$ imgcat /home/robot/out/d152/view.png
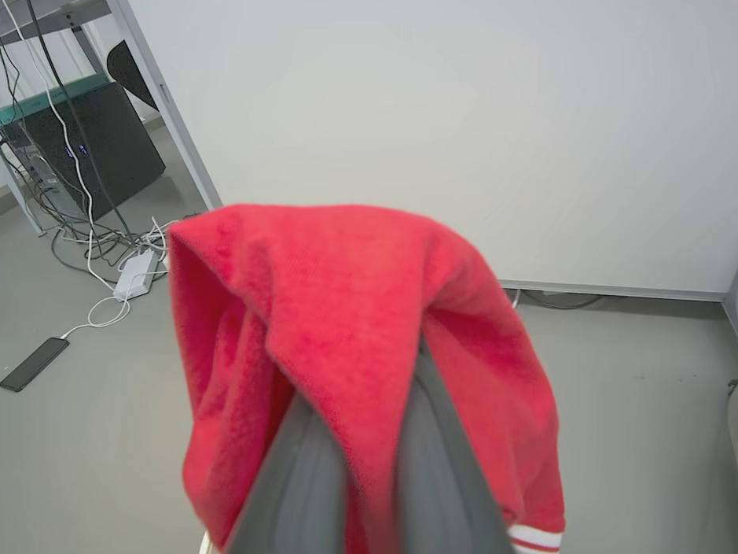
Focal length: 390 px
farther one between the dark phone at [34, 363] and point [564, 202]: the dark phone at [34, 363]
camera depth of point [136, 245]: 135.9 cm
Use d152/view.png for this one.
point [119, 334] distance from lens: 98.9 cm
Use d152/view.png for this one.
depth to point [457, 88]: 53.1 cm
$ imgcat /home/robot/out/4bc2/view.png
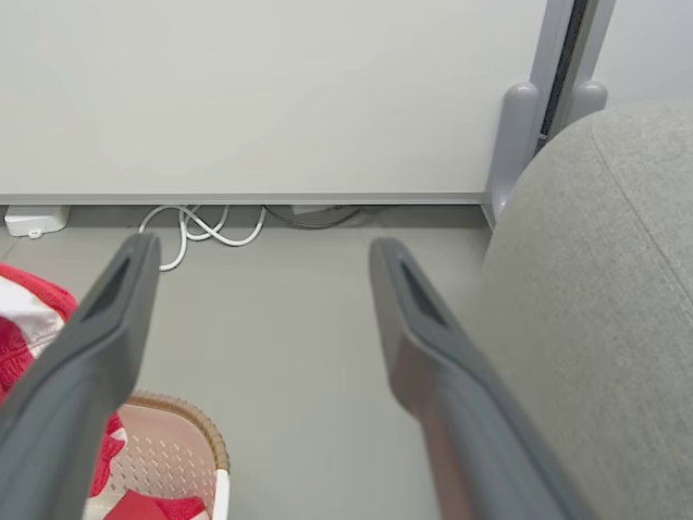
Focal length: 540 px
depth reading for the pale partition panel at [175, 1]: 57.3 cm
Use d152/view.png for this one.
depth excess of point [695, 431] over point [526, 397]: 39.1 cm
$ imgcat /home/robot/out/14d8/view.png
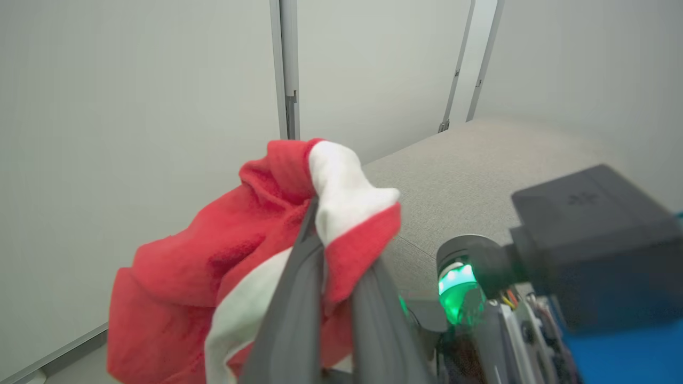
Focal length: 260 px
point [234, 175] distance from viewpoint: 66.9 cm
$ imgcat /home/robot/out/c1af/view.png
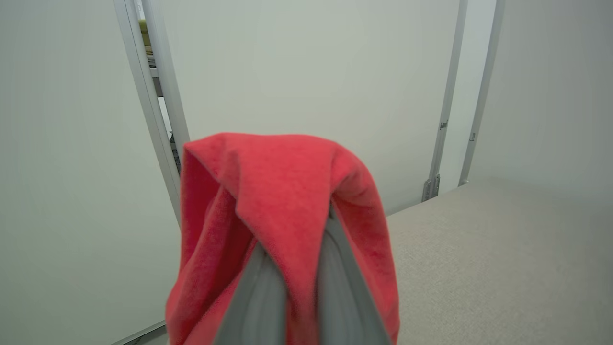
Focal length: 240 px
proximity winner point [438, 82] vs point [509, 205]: point [509, 205]
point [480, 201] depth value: 70.2 cm
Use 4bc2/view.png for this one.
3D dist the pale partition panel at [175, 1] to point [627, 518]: 60.9 cm
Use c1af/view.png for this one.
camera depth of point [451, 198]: 71.8 cm
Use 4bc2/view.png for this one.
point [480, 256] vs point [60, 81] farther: point [480, 256]
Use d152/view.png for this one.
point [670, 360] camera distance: 60.2 cm
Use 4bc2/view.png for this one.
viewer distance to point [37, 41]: 59.5 cm
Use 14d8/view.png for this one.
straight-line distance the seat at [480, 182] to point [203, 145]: 62.5 cm
